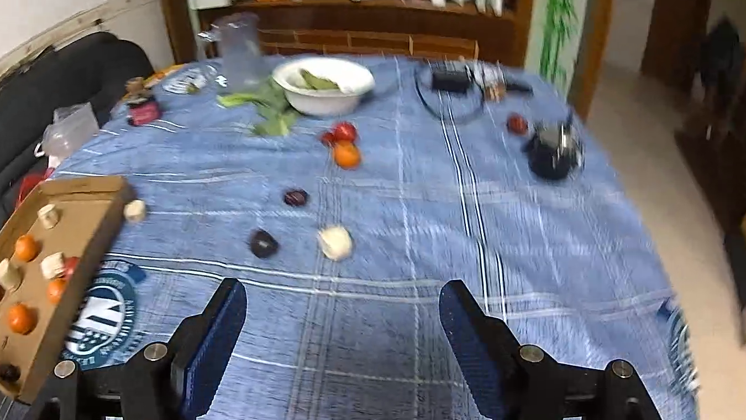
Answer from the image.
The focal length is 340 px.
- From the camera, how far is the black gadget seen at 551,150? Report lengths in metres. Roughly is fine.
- Roughly 0.35 m.
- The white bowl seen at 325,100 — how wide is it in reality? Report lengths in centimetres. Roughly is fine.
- Roughly 15 cm.
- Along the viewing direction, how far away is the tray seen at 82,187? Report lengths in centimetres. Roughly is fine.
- Roughly 38 cm.
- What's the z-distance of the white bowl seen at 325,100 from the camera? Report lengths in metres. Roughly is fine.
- Roughly 0.48 m.
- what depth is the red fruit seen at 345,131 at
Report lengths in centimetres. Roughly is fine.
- Roughly 44 cm.
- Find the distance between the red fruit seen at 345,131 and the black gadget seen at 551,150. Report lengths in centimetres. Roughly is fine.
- Roughly 27 cm.
